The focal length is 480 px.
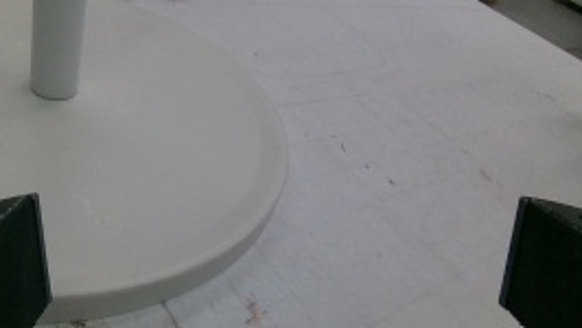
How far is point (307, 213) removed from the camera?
217 mm

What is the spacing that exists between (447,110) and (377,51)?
3.36 inches

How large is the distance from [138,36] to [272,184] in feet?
0.404

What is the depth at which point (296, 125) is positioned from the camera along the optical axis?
27.7 centimetres

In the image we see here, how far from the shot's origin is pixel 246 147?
0.216 metres

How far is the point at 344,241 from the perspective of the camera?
0.211 metres

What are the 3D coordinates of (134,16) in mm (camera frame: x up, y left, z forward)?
(87, 92, 273)

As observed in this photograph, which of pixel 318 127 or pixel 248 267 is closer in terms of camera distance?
pixel 248 267

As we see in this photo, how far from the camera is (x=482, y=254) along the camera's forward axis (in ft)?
0.797

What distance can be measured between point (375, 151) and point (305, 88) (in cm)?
6.7

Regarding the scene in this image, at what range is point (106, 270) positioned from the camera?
0.137 metres

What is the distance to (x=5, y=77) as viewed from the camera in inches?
7.48

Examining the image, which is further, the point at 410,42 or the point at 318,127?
the point at 410,42

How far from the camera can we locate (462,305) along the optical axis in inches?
8.15

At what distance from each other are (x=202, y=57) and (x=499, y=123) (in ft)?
0.813

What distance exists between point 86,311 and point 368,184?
16.3 cm

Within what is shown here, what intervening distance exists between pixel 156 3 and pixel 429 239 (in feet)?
0.800

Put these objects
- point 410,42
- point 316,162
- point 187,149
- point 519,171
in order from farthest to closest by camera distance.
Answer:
point 410,42, point 519,171, point 316,162, point 187,149

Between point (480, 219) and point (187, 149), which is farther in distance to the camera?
point (480, 219)

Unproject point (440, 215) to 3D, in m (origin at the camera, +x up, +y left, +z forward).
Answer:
(-0.027, -0.077, 0.259)

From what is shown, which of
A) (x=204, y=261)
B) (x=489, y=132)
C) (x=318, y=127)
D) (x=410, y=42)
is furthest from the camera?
(x=410, y=42)

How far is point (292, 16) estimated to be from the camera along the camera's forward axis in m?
0.416

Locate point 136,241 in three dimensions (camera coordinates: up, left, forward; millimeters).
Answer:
(-26, 51, 151)
